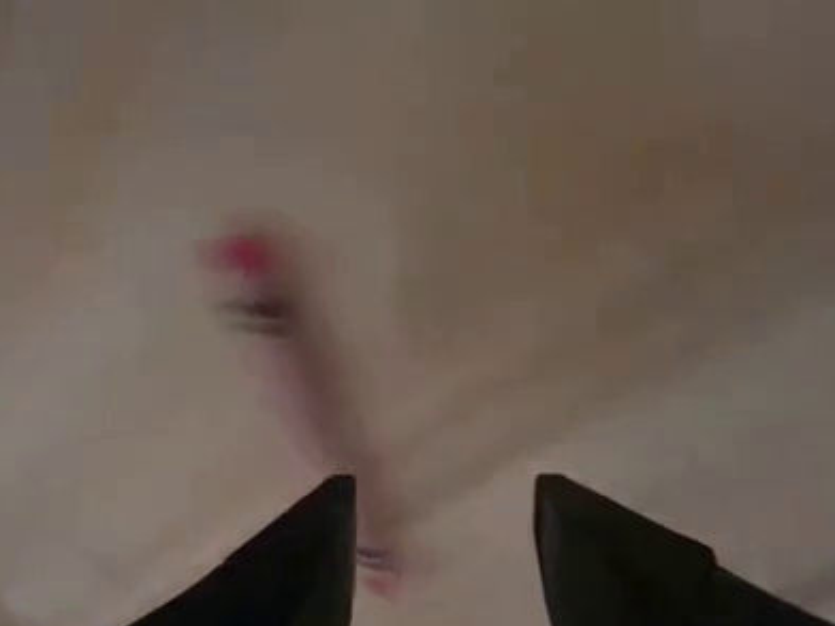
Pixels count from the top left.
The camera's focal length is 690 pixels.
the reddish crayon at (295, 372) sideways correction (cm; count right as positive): -2.8
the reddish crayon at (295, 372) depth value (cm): 12.6
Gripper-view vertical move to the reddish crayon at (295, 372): up
